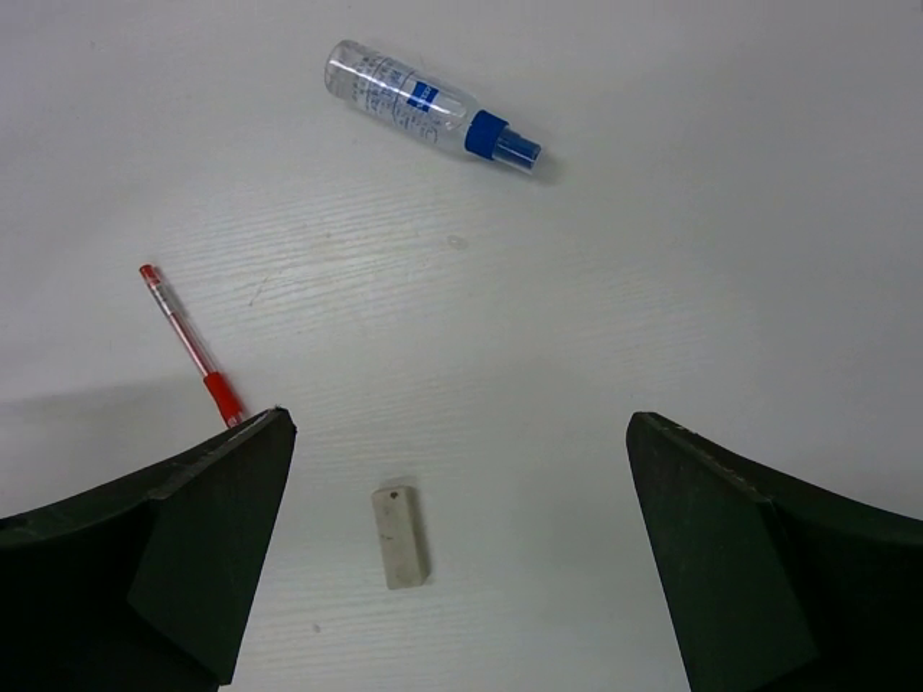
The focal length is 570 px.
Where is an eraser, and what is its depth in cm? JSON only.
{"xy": [400, 537], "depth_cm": 30.9}
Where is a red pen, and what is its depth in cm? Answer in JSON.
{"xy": [189, 346], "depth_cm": 34.4}
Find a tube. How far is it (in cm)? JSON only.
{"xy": [426, 108], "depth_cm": 29.8}
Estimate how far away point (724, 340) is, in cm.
29.2
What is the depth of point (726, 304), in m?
0.29
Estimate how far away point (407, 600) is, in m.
0.32
